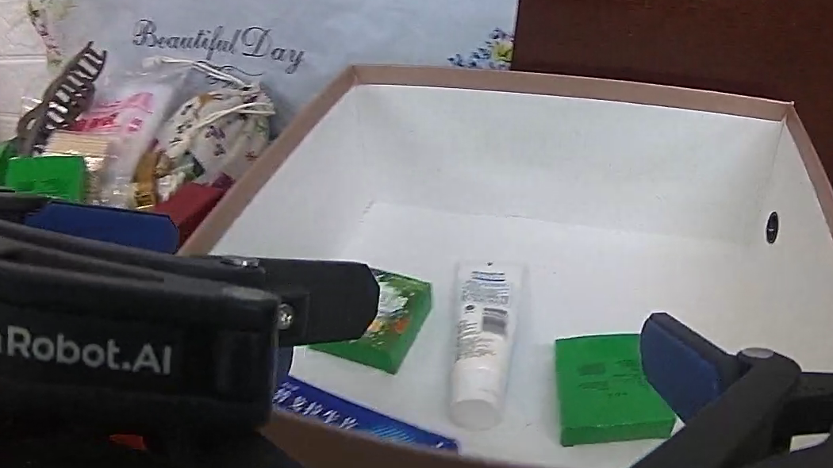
Q1. Tell me the width of the white tube in the real world.
A1. 31 mm

Q2. Find the real distance, not the image one, between the white tube near (485, 343) and the hair clip near (63, 98).
1: 1375 mm
2: 707 mm
3: 2676 mm
4: 363 mm
A2. 4: 363 mm

Q3. Which of these two is further from the camera: the plain green box, the hair clip?
1: the plain green box
2: the hair clip
A3. 2: the hair clip

Q4. Tell me the distance from the viewpoint to the white tube.
1: 307 mm
2: 475 mm
A4. 1: 307 mm

